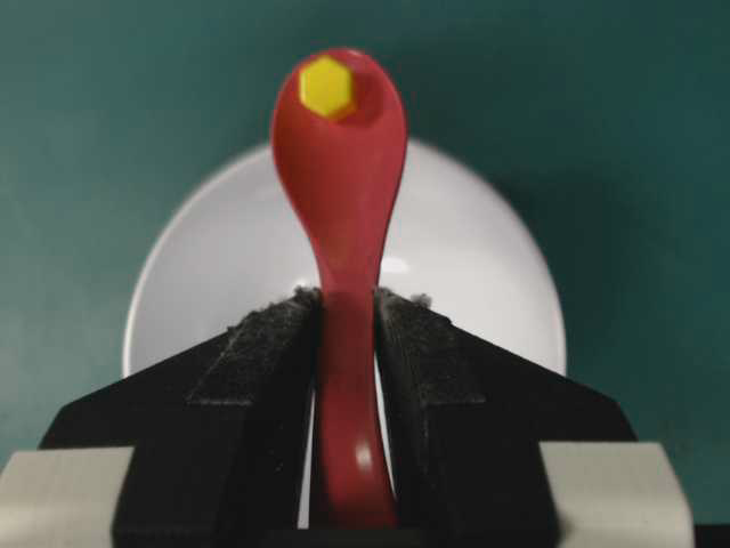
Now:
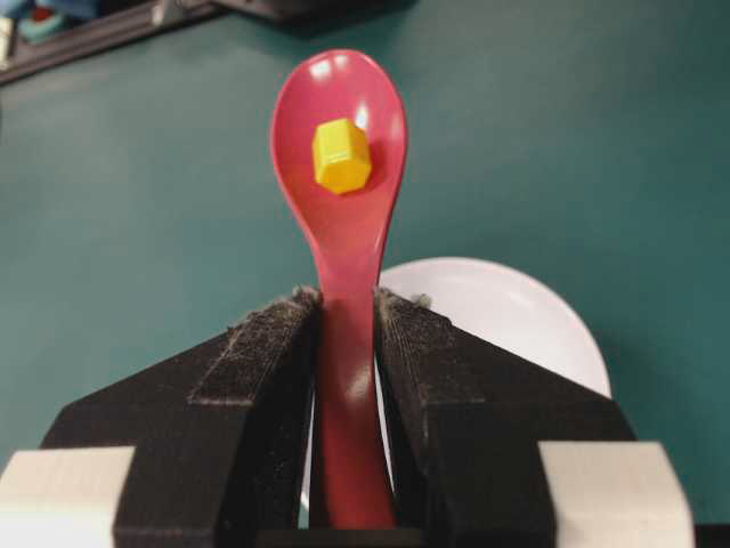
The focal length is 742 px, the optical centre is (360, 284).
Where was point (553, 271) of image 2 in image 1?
[498, 105]
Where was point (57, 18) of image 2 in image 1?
out of view
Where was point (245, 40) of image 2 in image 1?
out of view
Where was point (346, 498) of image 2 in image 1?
moved
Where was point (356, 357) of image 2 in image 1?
moved
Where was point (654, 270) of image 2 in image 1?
[635, 102]
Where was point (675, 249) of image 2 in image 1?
[667, 70]
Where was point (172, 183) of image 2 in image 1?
out of view
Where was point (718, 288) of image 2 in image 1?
[718, 130]
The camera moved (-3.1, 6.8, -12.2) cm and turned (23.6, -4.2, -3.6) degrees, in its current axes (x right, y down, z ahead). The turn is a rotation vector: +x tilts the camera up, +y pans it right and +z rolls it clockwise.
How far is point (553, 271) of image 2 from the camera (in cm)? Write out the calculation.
In image 1: (498, 105)
Lens distortion: small
Corrected for the turn = (498, 105) rotated by (-23.6, 4.2, 3.6) degrees = (555, 426)
Parallax in y = 426 - 271 = 155 px
Pixels from centre = 426 - 284 = 142 px
Depth = (focal length × move down - pixels from centre × move ahead) / parallax = (742 × 6.8 - 142 × (-12.2)) / 155 = (5045.6 - (-1732.4)) / 155 = 6778 / 155 = 43.7 cm
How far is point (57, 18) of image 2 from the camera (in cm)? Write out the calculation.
In image 1: out of view, so can't triangulate
Depth by eye ≈ 66.4 cm
